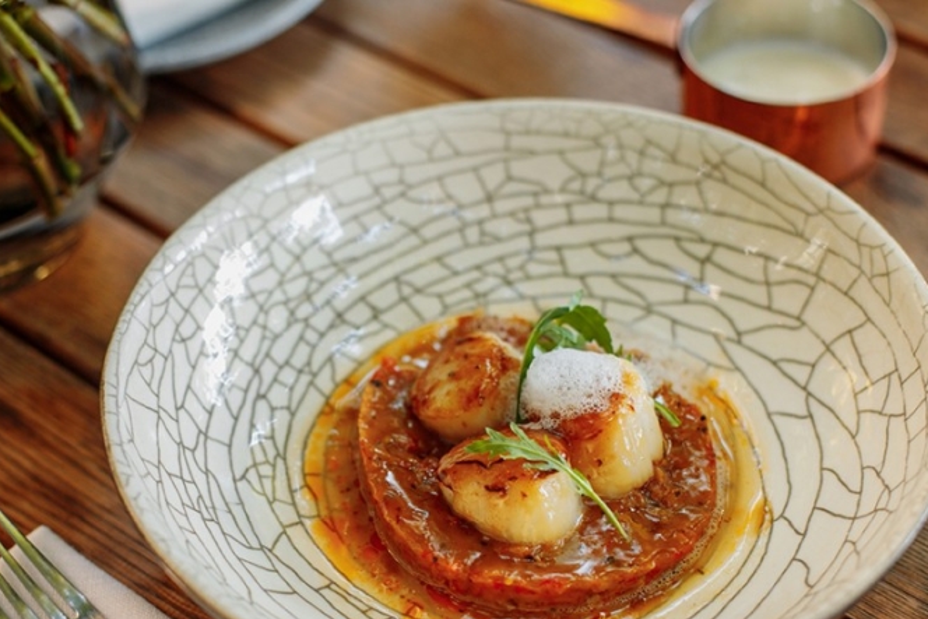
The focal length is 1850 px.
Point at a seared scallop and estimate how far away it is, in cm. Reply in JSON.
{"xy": [597, 417], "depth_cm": 51.5}
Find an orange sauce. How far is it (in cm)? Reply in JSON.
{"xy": [577, 559], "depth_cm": 50.7}
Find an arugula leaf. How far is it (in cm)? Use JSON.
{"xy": [540, 463], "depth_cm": 50.5}
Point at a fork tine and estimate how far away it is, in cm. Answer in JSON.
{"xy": [3, 581], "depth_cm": 51.3}
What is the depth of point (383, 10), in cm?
76.8
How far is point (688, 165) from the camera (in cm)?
58.9
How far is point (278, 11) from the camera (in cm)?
72.7
